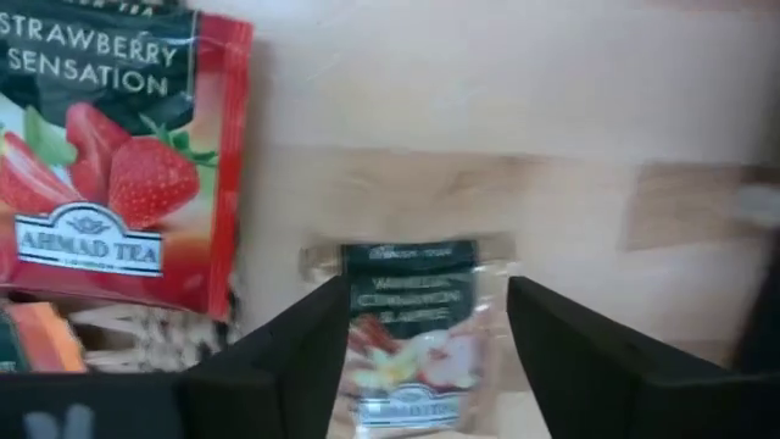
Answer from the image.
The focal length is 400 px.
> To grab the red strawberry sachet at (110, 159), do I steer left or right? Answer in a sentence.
The red strawberry sachet at (110, 159) lies to the gripper's left.
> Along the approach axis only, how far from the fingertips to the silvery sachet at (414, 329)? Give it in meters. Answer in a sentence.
Along where the gripper points, the separation between its tips and the silvery sachet at (414, 329) is 0.006 meters.
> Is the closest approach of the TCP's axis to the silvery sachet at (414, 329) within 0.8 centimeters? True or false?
false
